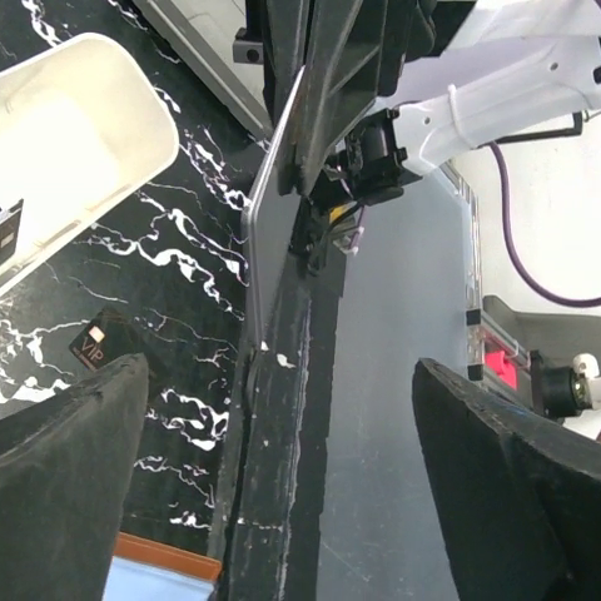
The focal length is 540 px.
- For the dark card at [108, 341] to stay on its side of the gripper but get farther away, must it move right or left in the camera's view? Return JSON.
- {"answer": "left"}
- Would turning the camera right reduce the error in centring the dark card at [108, 341]? Return JSON.
- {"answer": "no"}
- If something struck the white tray at [60, 130] on its right as seen in the photo, would the white tray at [60, 130] move toward the middle or the edge of the frame? Return JSON.
- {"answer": "the edge"}
